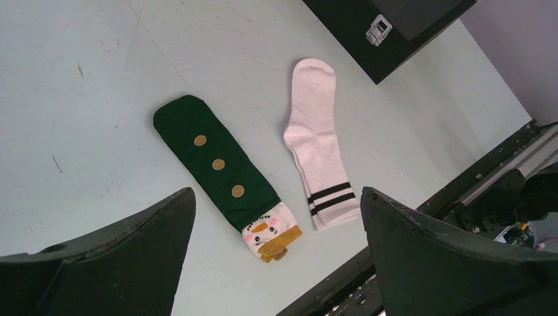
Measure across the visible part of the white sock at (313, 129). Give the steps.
Physical size ~ 28.2 cm
Endpoints: (301, 61), (331, 226)
Size in the image = sqrt((331 - 301)**2 + (226 - 61)**2) = 168 px
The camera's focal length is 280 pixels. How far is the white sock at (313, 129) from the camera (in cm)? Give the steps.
Distance from the camera = focal length * physical size / size in the image = 280 * 28.2 / 168 = 47.0 cm
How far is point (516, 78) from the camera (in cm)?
68.3
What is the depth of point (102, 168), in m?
0.374
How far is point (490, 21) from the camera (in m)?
0.676
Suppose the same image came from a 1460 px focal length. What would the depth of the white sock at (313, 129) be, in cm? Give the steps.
Distance from the camera = focal length * physical size / size in the image = 1460 * 28.2 / 168 = 245.1 cm
